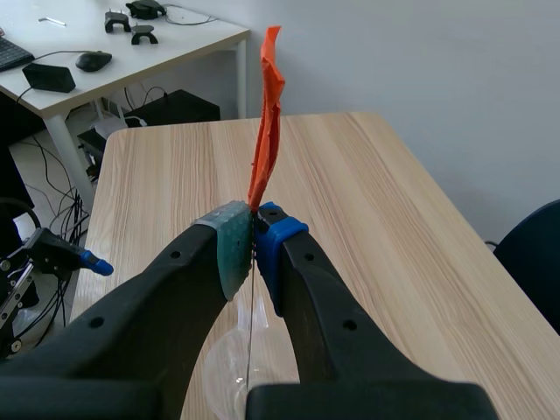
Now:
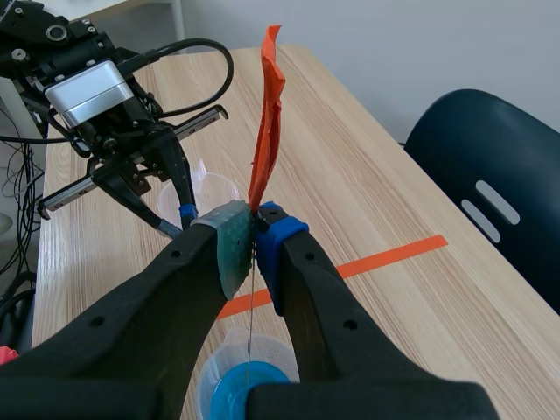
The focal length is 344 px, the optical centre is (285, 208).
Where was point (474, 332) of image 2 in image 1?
out of view
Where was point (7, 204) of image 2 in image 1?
hidden
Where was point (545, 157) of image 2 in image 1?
out of view
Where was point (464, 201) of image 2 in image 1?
out of view
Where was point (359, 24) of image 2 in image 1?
[442, 91]
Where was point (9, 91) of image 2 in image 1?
[65, 146]
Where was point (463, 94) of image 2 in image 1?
out of view
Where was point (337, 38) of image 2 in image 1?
[414, 104]
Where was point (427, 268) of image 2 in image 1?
out of view
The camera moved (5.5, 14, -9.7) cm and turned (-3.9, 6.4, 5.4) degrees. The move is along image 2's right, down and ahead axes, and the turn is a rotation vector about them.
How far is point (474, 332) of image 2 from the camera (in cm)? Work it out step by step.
Match in image 1: out of view, so can't triangulate
Depth by eye ≈ 40.8 cm
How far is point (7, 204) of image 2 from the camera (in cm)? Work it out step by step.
Match in image 1: hidden, so can't triangulate
Depth by eye ≈ 120.4 cm
